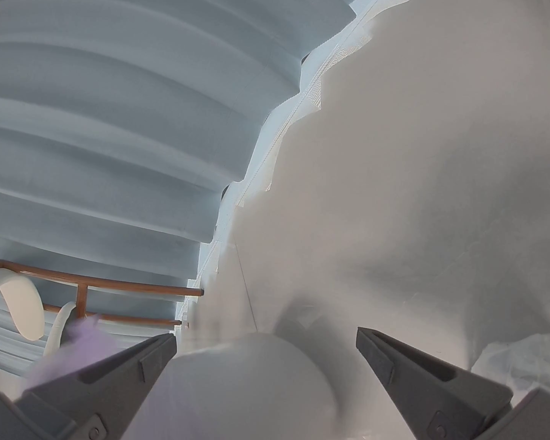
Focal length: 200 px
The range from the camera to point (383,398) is 132 millimeters.
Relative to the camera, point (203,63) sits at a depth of 307 millimeters.
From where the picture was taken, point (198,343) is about 566 millimeters away.
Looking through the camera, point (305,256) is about 291 millimeters away.
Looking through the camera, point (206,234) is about 561 millimeters away.
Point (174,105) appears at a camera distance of 358 millimeters.
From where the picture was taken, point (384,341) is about 70 millimeters away.
